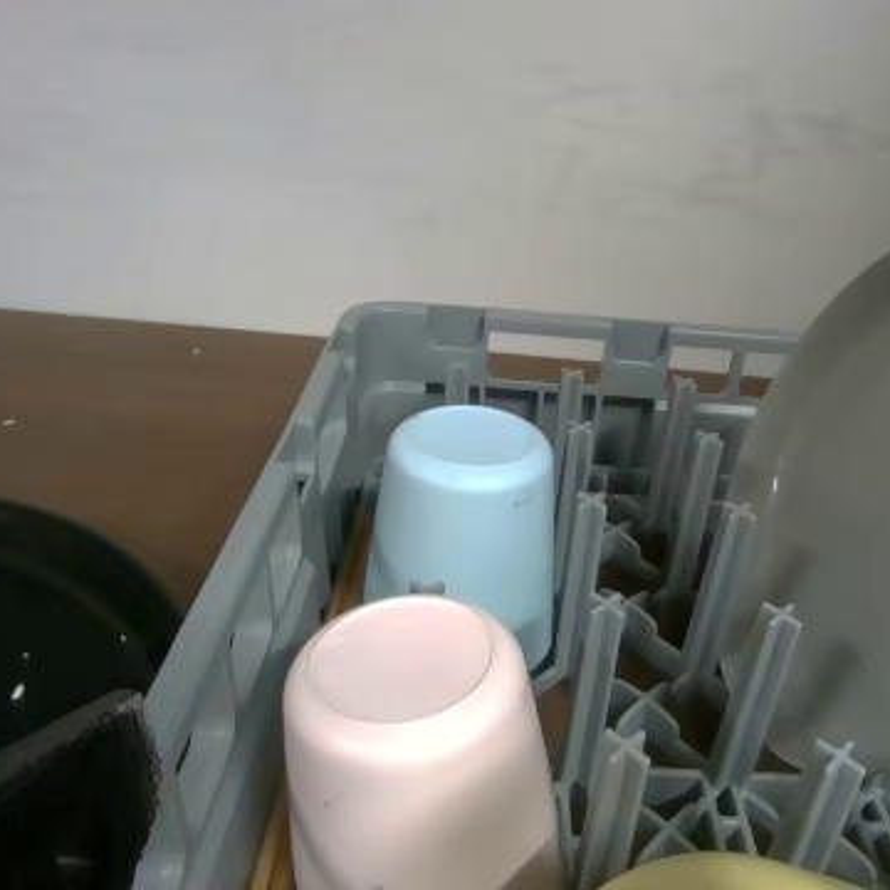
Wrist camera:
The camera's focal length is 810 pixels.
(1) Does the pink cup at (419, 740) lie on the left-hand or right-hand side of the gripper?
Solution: left
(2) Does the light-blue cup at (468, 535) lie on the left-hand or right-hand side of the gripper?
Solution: left
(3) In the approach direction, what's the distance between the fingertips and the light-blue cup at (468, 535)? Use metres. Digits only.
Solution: 0.152
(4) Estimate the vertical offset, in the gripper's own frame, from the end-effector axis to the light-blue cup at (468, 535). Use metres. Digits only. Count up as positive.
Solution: -0.064
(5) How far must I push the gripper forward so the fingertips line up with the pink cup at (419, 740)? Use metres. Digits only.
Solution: 0.057
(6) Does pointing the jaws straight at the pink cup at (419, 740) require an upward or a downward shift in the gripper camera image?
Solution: down
